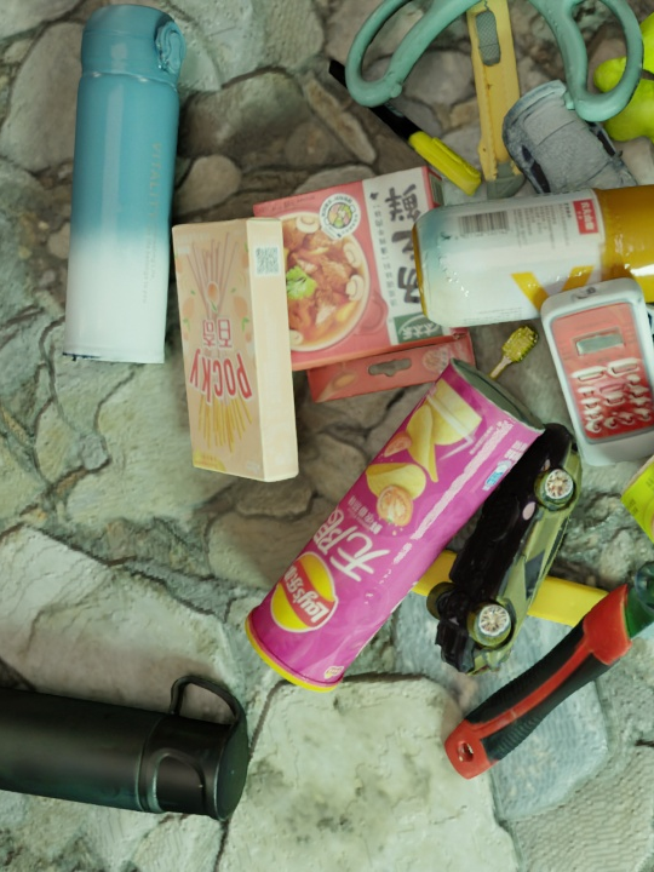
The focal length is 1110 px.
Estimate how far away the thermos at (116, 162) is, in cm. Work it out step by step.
Edges: (134, 4), (111, 362)
Actual size across the view ~ 22.8 cm
Size in pixels = sqrt((134 - 111)**2 + (362 - 4)**2) = 359 px
Distance = focal length * actual size / size in pixels = 1110 * 22.8 / 359 = 70.5 cm
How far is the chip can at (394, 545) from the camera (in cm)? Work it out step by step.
Edges: (501, 390), (274, 669)
Actual size across the view ~ 21.6 cm
Size in pixels = sqrt((501 - 274)**2 + (669 - 390)**2) = 360 px
Distance = focal length * actual size / size in pixels = 1110 * 21.6 / 360 = 66.6 cm
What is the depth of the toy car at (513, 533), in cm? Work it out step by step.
Edges: (565, 427), (447, 664)
Actual size across the view ~ 15.7 cm
Size in pixels = sqrt((565 - 447)**2 + (664 - 427)**2) = 265 px
Distance = focal length * actual size / size in pixels = 1110 * 15.7 / 265 = 65.8 cm
